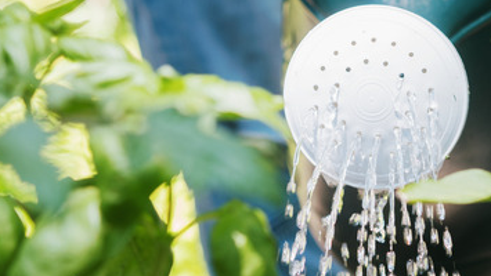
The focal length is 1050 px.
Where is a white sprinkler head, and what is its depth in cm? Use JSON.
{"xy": [375, 97], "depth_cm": 67.1}
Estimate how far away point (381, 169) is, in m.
0.693
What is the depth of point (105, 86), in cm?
45.4
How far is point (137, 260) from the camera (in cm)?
52.7
